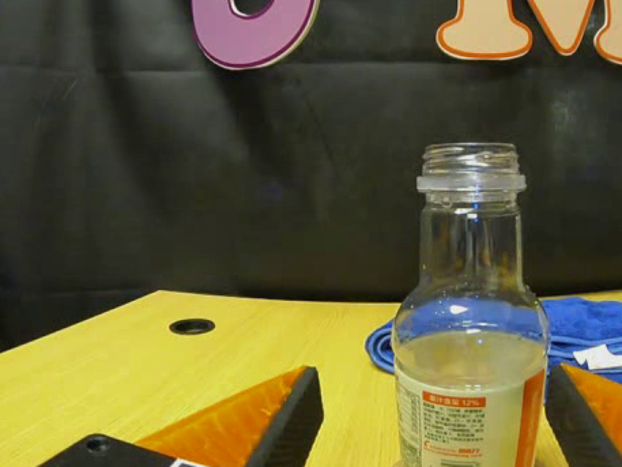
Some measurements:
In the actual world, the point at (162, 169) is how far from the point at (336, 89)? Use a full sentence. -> The distance from the point at (162, 169) to the point at (336, 89) is 27.4cm.
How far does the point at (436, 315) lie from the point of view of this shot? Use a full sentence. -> The range from the camera to the point at (436, 315) is 13.7cm.
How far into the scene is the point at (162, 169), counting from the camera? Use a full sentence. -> The point at (162, 169) has a depth from the camera of 58.6cm.
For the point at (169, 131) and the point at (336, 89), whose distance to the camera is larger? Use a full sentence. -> Out of the point at (169, 131) and the point at (336, 89), the one further from the camera is the point at (169, 131).
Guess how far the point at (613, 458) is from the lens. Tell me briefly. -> The depth of the point at (613, 458) is 7.3cm.
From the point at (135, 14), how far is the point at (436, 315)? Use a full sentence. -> Measured in 3D, the distance from the point at (135, 14) to the point at (436, 315) is 64.5cm.
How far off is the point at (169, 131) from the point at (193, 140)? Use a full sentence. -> The point at (193, 140) and the point at (169, 131) sit about 4.3cm from each other.
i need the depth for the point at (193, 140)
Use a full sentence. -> Looking through the camera, the point at (193, 140) is about 56.4cm away.
